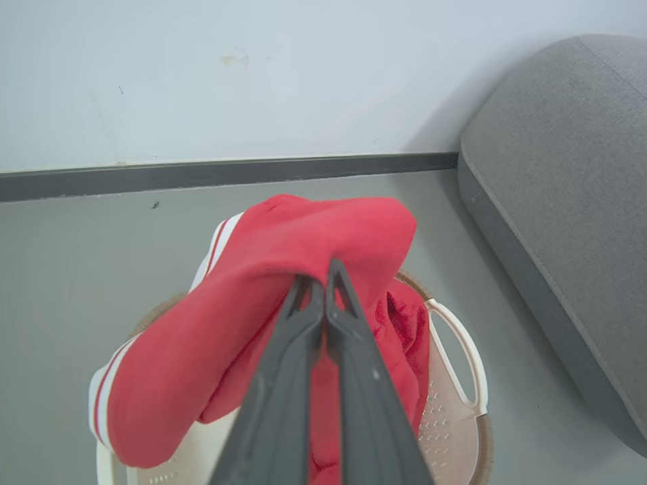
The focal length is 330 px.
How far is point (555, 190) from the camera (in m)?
0.421
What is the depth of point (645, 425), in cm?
36.4
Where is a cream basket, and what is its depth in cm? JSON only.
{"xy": [449, 435], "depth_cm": 32.7}
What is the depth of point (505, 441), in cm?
44.2
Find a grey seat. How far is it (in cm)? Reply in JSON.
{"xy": [615, 215], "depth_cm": 36.5}
